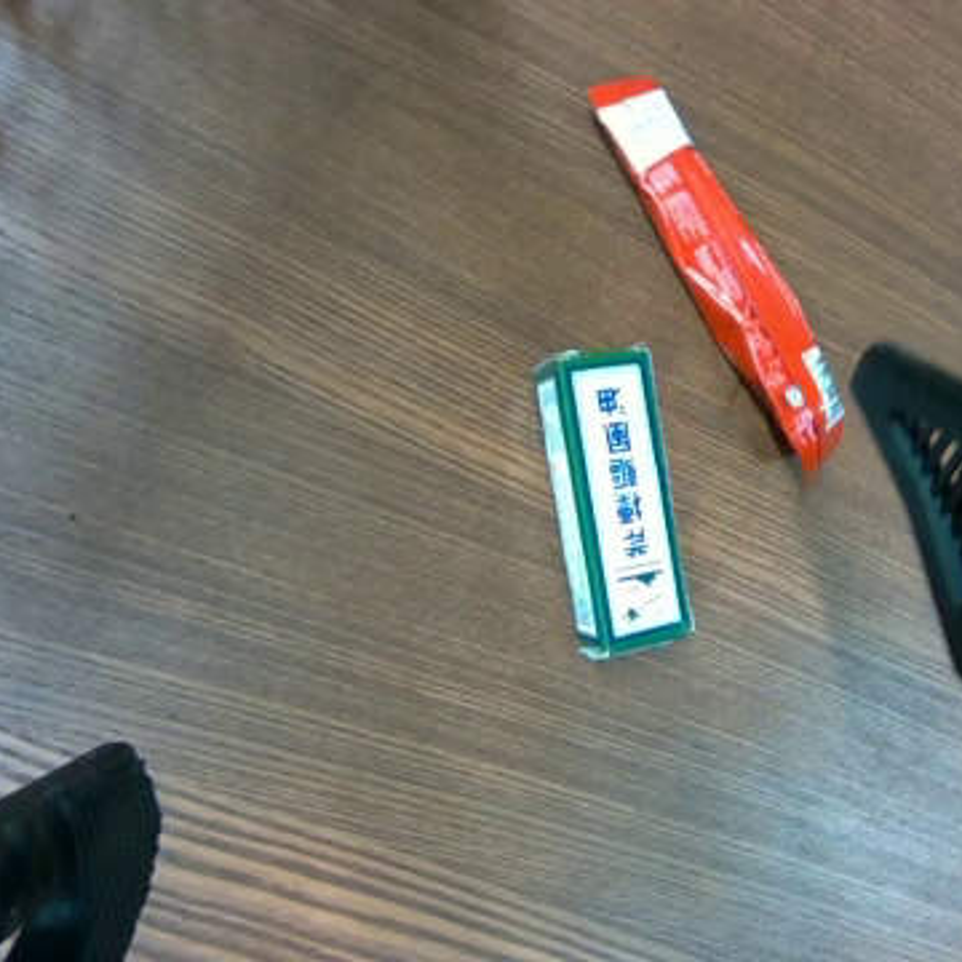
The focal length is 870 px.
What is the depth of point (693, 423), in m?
0.312
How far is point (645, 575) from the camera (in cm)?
27.3
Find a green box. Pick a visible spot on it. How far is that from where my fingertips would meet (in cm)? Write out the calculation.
Where the fingertips would meet: at (583, 790), depth ≈ 9.5 cm
Green box: at (597, 391), depth ≈ 27.1 cm
Forward = object depth − fingertip depth = 27.1 − 9.5 = 17.6 cm
Right of the fingertips ≈ 0.3 cm
Down from the fingertips ≈ -6.2 cm
Total distance = √(forward² + right² + down²) = √(17.6² + 0.3² + (-6.2)²) = 18.7 cm
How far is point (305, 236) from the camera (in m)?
0.270
